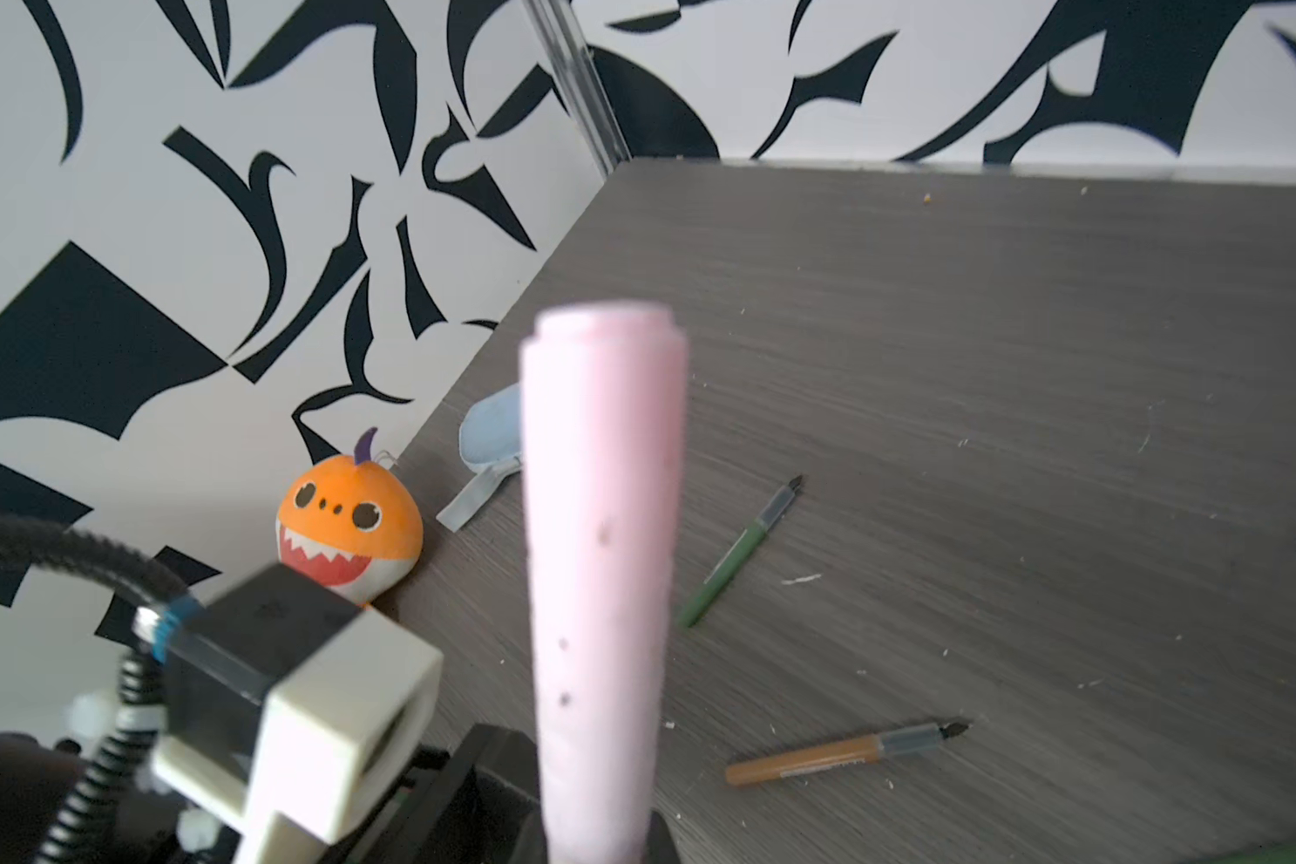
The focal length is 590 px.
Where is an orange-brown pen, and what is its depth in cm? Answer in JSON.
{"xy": [906, 741], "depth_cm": 29.6}
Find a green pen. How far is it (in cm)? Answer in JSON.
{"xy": [779, 505], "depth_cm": 39.0}
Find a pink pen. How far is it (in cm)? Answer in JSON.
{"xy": [605, 356], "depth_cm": 4.5}
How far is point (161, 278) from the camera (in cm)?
49.2
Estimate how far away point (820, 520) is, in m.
0.377
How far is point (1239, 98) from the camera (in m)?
0.353
